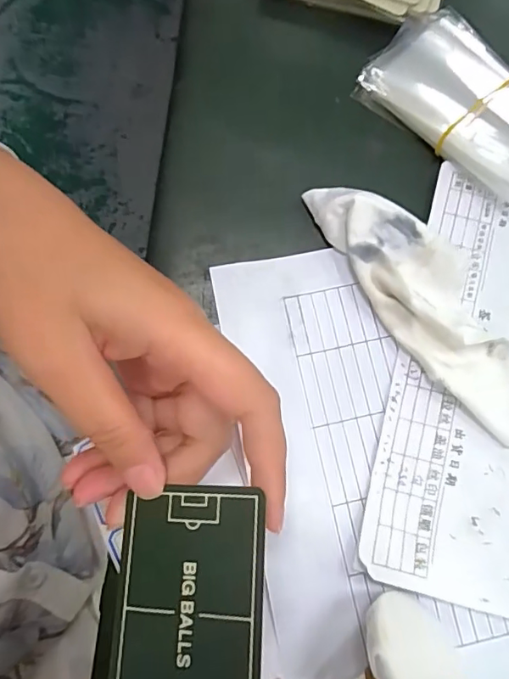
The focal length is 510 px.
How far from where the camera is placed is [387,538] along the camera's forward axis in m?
0.225

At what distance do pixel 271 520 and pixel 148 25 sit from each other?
4.394 feet

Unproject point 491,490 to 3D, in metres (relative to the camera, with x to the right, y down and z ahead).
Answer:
(0.111, 0.070, 0.233)

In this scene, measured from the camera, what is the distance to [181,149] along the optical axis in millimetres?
328

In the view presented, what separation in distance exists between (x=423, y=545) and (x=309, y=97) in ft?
0.805

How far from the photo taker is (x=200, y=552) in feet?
0.598

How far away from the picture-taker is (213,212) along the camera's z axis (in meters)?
0.367

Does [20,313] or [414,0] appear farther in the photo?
[414,0]

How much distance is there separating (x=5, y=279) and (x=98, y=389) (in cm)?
4.7

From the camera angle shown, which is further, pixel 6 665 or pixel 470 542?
pixel 6 665

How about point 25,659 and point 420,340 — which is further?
point 25,659

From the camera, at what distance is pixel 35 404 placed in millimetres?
382

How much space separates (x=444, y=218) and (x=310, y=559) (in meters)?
0.181

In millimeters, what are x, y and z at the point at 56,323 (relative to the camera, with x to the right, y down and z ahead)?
(-65, -5, 171)

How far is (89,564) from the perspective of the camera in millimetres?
369

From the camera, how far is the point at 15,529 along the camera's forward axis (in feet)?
1.119

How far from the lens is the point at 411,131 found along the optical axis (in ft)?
0.890

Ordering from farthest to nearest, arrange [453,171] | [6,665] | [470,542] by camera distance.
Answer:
[6,665] → [453,171] → [470,542]

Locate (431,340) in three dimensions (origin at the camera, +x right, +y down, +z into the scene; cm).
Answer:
(8.6, 0.1, 24.4)

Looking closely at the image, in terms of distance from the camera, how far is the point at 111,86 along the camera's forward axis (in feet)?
3.939

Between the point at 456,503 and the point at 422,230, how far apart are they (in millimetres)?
132

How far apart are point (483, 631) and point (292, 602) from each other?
3.37 inches

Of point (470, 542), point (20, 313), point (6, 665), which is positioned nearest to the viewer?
point (20, 313)
